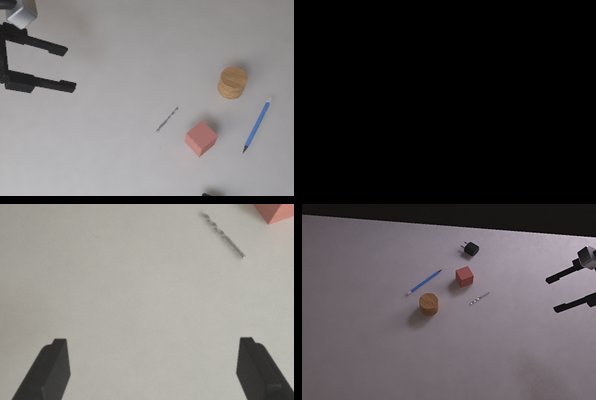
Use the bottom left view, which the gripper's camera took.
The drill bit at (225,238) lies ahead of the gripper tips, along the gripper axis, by 18 centimeters.
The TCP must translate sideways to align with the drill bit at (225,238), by 8 centimeters to the right.
